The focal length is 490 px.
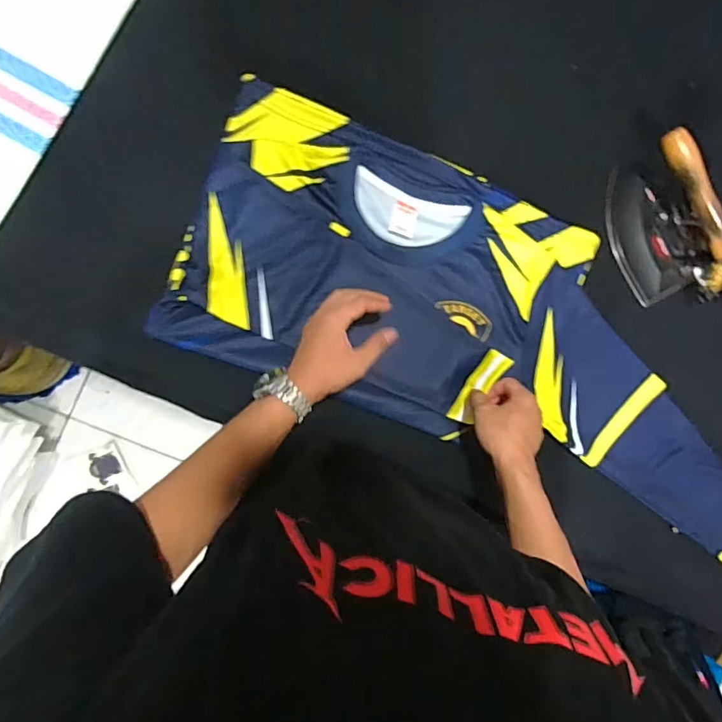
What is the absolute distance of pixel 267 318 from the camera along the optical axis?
0.646 metres

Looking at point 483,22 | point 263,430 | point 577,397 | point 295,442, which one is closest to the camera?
point 263,430

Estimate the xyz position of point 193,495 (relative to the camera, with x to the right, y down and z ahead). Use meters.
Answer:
(-0.152, 0.123, 0.447)

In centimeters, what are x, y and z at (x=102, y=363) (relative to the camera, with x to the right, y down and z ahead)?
(-33.5, 0.4, 64.8)

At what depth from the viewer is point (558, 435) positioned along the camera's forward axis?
67.8 centimetres

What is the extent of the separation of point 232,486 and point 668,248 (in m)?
0.668

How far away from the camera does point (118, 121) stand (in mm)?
661

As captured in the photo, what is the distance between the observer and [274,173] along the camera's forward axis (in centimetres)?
65.0

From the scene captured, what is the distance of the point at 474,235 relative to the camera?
683 mm

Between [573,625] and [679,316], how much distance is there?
24.04 inches

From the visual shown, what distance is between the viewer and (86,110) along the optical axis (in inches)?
24.81

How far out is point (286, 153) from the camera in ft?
2.136

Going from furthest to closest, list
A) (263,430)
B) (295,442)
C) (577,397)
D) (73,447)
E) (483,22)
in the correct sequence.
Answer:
(73,447) > (483,22) > (577,397) > (295,442) > (263,430)

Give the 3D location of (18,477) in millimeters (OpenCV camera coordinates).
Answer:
(-797, 273, 1159)

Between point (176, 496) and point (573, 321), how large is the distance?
56.2 cm

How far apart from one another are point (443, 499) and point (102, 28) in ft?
2.614

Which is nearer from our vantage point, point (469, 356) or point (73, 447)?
point (469, 356)

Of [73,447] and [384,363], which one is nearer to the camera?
[384,363]

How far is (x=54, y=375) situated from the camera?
1.257 m

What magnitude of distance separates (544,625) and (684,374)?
0.624 m

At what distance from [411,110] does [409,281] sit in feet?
1.352

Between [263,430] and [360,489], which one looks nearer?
[263,430]

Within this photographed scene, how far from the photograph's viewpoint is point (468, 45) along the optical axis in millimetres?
830
